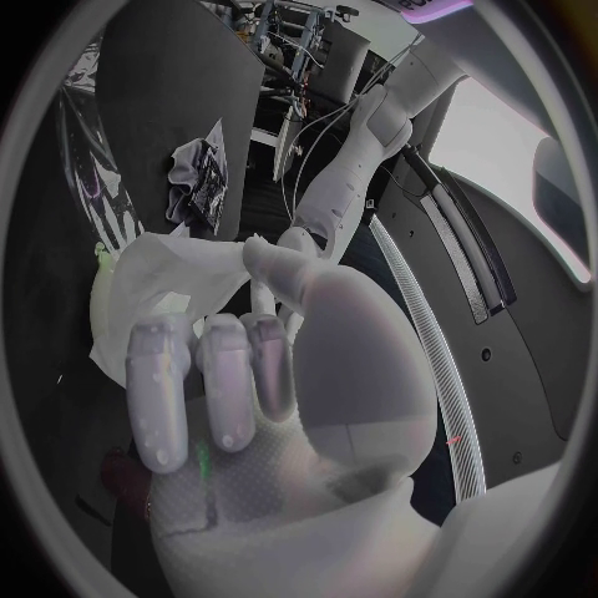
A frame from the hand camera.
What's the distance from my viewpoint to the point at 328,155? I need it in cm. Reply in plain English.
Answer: The distance from the camera to the point at 328,155 is 208.0 cm.
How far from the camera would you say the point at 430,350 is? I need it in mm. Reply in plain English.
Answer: The z-distance from the camera to the point at 430,350 is 1210 mm.
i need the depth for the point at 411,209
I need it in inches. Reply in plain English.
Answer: The range from the camera to the point at 411,209 is 68.9 in.
